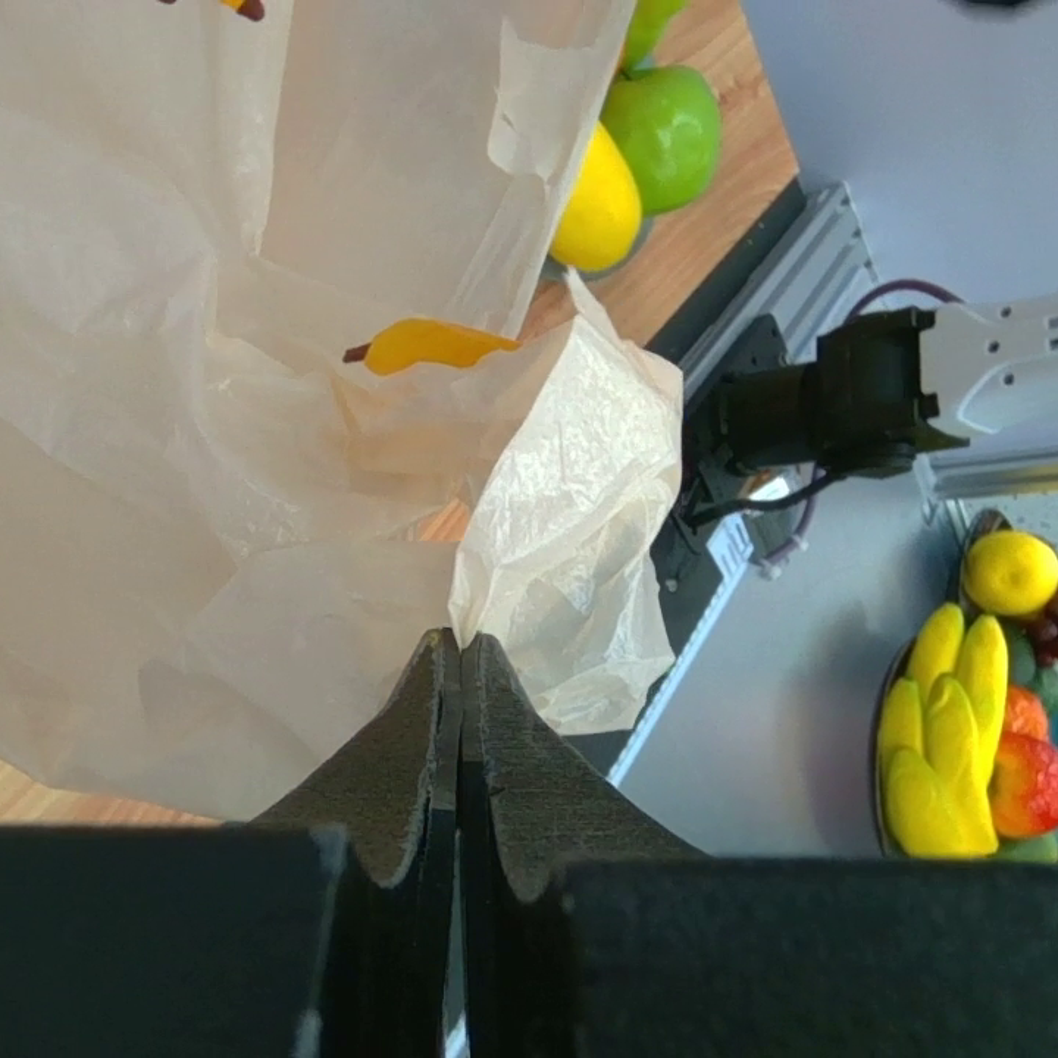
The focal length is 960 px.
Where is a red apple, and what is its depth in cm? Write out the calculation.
Pixel: (1030, 788)
Edge pixels: (1021, 838), (1042, 741)
Size in the image = √((1042 − 1021)² + (838 − 741)²) = 99 px
Actual size ≈ 7.4 cm
Distance = focal length × actual size ÷ size in the image = 960 × 7.4 ÷ 99 = 71.8 cm
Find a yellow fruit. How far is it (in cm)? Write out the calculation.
Pixel: (1011, 567)
Edge pixels: (1012, 531), (1012, 616)
Size in the image = 616 − 531 = 85 px
Actual size ≈ 7.7 cm
Distance = focal length × actual size ÷ size in the image = 960 × 7.7 ÷ 85 = 87.0 cm
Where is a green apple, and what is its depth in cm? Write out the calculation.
Pixel: (659, 108)
Edge pixels: (640, 69), (697, 194)
Size in the image = √((697 − 640)² + (194 − 69)²) = 137 px
Actual size ≈ 6.6 cm
Distance = focal length × actual size ÷ size in the image = 960 × 6.6 ÷ 137 = 46.2 cm
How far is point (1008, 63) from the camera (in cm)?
67.9
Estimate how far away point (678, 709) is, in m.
0.568
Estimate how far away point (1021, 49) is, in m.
0.667
